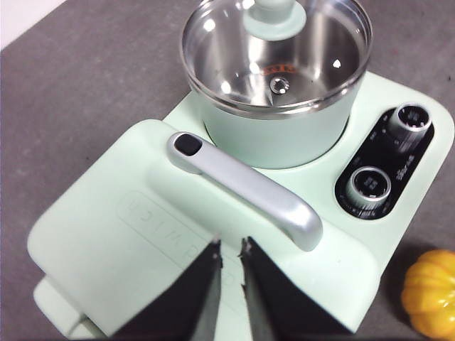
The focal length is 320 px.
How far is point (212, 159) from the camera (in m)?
0.244
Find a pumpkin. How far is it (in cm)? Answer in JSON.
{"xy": [429, 291], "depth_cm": 27.0}
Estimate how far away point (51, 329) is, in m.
0.322
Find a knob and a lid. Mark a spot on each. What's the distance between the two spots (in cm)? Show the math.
Knob: pixel (368, 186), depth: about 27.4 cm
Lid: pixel (231, 56), depth: about 29.3 cm
Gap across the image: about 16.5 cm
Depth gap = 29.3 - 27.4 = 1.9 cm
Straight-line distance = sqrt(gap across the image^2 + depth gap^2) = sqrt(16.5^2 + 1.9^2) = 16.6 cm
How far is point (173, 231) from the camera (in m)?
0.260
